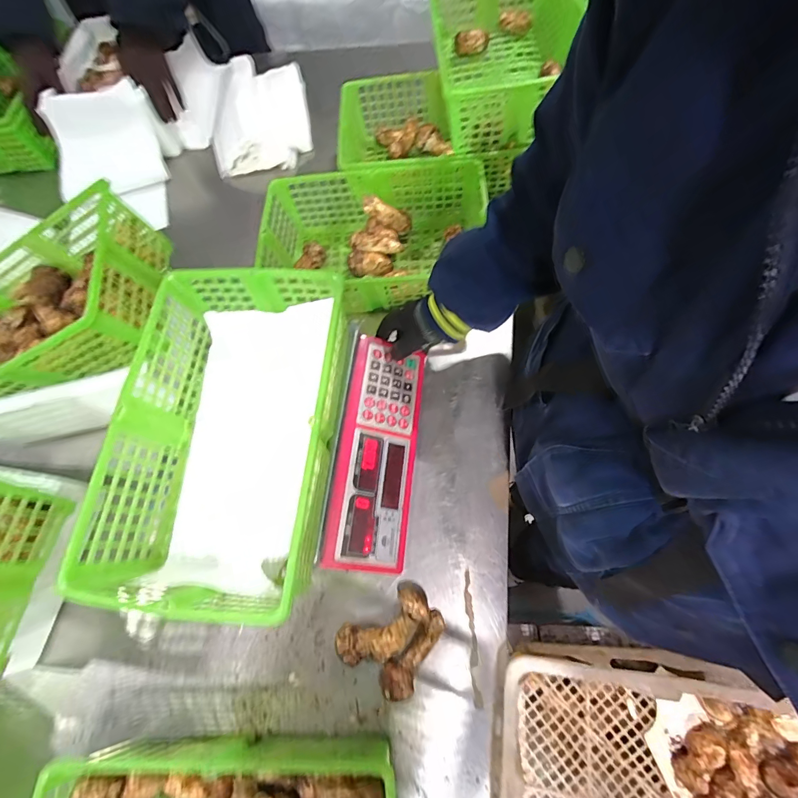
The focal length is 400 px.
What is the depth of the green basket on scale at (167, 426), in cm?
43.6
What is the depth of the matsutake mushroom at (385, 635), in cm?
47.1
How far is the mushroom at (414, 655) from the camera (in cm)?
46.7
